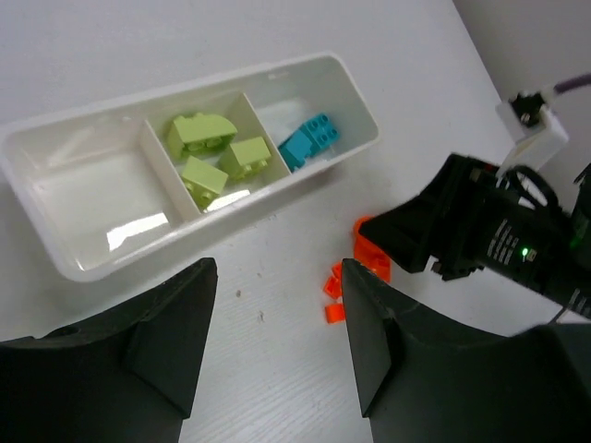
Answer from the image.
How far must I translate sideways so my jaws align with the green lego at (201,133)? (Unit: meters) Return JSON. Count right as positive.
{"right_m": -0.067}
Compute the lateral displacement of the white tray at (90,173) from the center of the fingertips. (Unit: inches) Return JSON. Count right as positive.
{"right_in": -5.7}
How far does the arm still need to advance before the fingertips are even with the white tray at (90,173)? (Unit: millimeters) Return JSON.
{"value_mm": 115}
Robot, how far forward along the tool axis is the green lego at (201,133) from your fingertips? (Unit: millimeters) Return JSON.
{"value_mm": 149}
